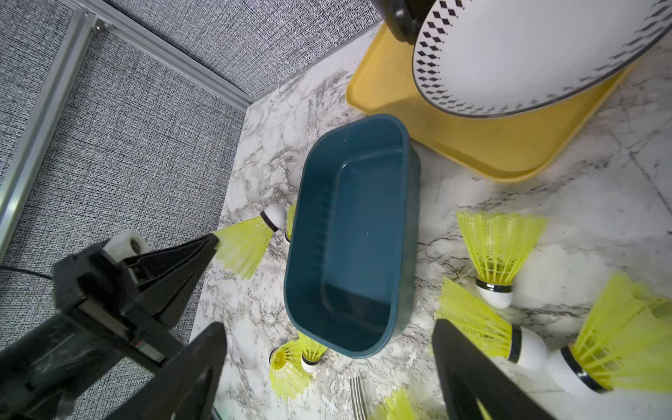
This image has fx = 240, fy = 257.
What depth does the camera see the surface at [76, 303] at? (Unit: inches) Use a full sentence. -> As far as I can tell, the surface at [76, 303] is 5.8 in from the camera.
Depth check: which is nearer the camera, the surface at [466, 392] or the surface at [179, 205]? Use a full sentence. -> Out of the surface at [466, 392] and the surface at [179, 205], closest to the camera is the surface at [466, 392].
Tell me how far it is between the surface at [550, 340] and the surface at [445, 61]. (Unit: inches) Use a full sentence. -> The straight-line distance between the surface at [550, 340] and the surface at [445, 61] is 11.2 in.
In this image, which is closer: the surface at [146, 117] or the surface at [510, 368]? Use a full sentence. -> Between the surface at [146, 117] and the surface at [510, 368], the one closer to the camera is the surface at [510, 368].
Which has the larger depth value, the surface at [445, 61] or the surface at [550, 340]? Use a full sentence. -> From the camera's viewpoint, the farther of the surface at [445, 61] and the surface at [550, 340] is the surface at [445, 61].
